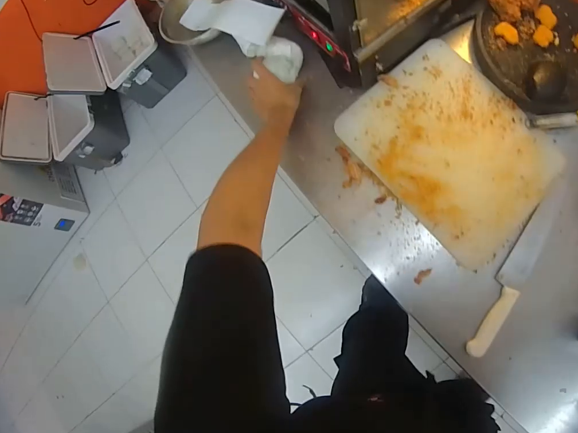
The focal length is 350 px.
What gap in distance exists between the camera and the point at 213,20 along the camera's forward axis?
658 mm

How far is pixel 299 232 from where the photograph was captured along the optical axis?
1428mm

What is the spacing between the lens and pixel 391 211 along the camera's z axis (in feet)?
1.87

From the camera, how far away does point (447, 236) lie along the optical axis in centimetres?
52.9

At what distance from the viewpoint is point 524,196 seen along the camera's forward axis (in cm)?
49.3

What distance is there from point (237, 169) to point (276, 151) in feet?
0.29

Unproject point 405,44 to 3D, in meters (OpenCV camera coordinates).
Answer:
(0.201, -0.307, 0.549)

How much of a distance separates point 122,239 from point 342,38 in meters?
1.52

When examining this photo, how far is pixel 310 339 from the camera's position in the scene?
141.9cm

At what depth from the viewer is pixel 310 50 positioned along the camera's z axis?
64.0 centimetres

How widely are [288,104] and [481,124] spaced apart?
33.4 centimetres

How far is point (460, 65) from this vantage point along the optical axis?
1.774 feet

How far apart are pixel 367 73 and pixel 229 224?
1.201 feet

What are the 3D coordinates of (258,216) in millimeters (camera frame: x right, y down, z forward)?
(-35, 0, 408)

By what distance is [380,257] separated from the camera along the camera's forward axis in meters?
0.57

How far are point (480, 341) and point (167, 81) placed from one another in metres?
1.67

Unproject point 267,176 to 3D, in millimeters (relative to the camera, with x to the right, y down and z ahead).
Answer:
(-28, -52, 460)
